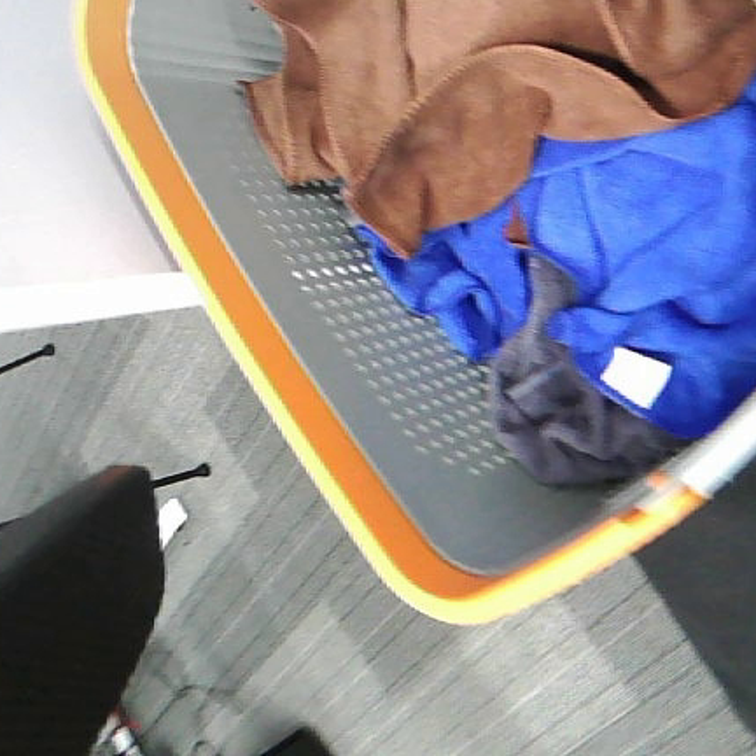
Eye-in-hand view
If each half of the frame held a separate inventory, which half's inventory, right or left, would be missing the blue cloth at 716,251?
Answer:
left
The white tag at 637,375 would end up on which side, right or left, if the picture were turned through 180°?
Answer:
left
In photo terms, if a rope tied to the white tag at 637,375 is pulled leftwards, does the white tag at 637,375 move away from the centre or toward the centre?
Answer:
toward the centre
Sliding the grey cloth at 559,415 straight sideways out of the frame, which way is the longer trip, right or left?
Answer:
left
